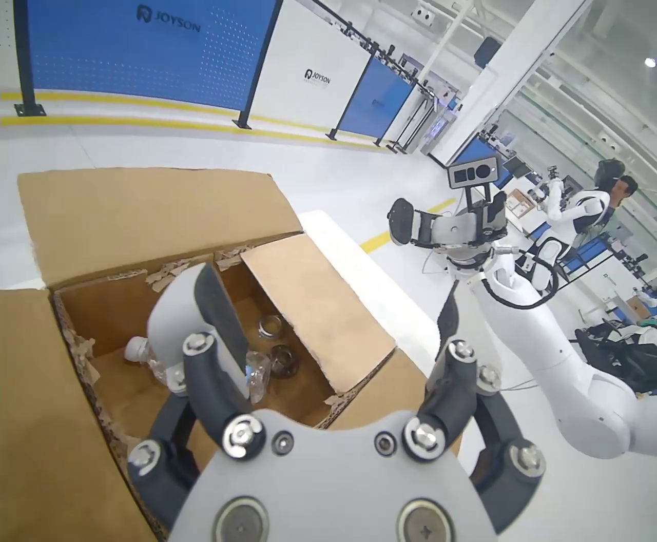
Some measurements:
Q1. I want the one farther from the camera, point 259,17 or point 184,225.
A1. point 259,17

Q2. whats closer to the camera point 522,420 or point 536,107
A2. point 522,420

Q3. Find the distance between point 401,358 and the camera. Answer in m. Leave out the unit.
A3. 0.33

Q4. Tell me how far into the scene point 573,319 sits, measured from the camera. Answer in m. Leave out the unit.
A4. 3.34

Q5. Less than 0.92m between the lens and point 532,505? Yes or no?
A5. no

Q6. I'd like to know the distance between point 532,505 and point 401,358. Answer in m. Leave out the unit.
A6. 1.78

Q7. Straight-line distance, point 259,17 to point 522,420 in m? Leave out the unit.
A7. 3.41

